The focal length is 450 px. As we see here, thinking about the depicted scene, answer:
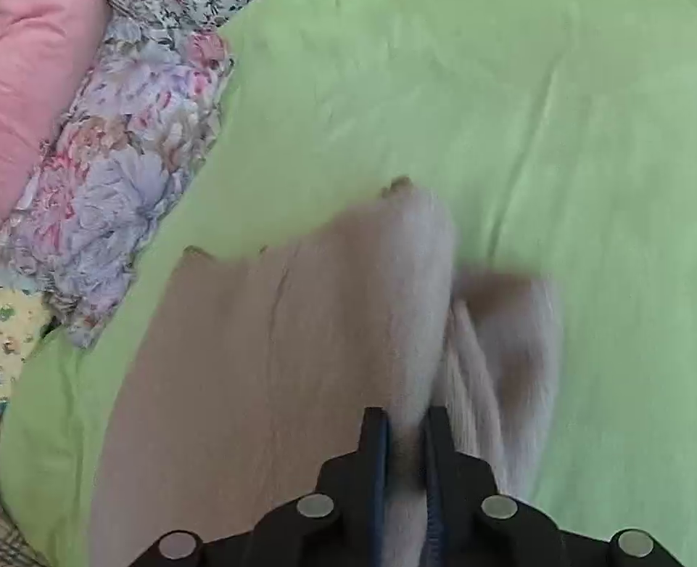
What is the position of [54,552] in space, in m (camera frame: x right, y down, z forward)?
(-0.353, 0.298, 0.360)

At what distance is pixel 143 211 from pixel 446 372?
0.503 m

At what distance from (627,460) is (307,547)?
4.26 inches

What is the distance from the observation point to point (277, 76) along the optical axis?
416 mm

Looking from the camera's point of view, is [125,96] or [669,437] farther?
[125,96]

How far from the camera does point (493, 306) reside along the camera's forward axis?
15.6cm

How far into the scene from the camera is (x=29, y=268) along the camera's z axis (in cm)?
49.6

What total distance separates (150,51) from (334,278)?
0.576 metres

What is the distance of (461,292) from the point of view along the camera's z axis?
0.170m

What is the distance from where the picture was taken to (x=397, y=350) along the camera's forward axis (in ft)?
0.432

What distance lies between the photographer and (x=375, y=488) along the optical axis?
0.283ft

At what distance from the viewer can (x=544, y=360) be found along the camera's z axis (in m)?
0.139

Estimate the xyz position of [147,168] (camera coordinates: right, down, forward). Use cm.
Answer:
(-25.8, -14.7, 51.4)

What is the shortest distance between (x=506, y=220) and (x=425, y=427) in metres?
0.108

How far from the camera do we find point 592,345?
5.54 inches

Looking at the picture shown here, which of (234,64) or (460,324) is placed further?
(234,64)
